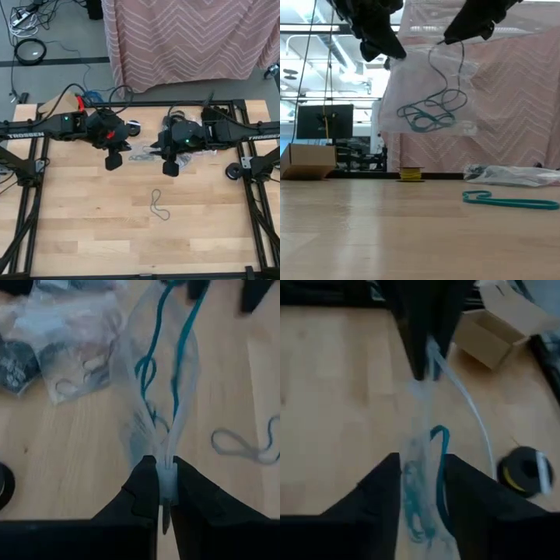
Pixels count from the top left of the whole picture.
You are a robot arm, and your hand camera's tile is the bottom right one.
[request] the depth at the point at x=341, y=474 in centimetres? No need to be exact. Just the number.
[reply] 34
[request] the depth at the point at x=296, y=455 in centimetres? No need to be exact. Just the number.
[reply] 34
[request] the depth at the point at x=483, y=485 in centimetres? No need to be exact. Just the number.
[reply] 8
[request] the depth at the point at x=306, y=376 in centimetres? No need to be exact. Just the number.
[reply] 41
